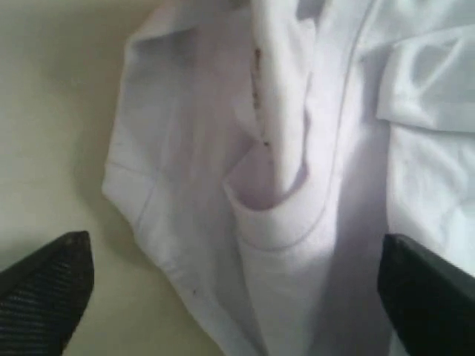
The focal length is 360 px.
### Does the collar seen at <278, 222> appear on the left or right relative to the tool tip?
Right.

